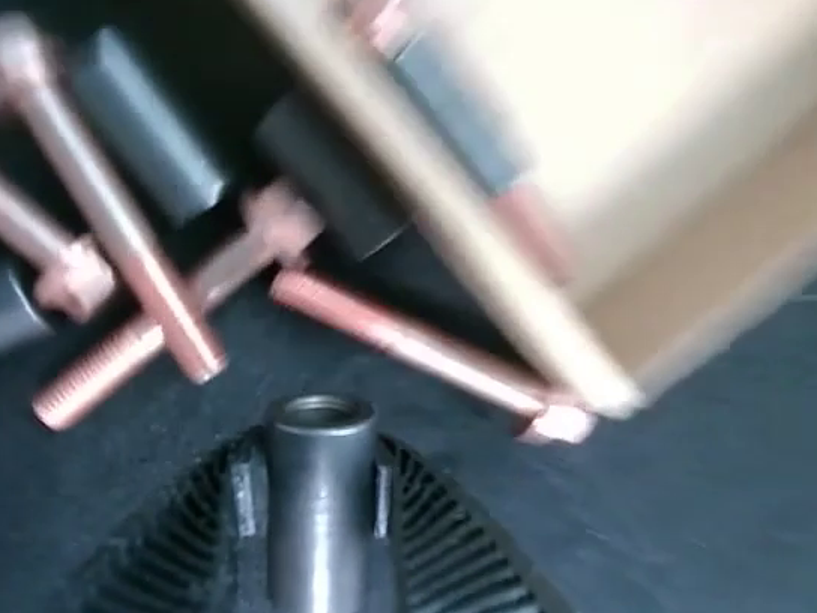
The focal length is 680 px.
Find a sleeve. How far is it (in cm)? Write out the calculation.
Position in the image: (320, 504)
Opposite edges: (268, 509), (374, 509)
Size in the image = 374 - 268 = 106 px
Physical size ≈ 1.9 cm
Depth = focal length * physical size / size in the image = 680 * 1.9 / 106 = 12.2 cm
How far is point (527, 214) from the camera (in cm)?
15.2
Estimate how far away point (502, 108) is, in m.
0.159
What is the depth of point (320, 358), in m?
0.172
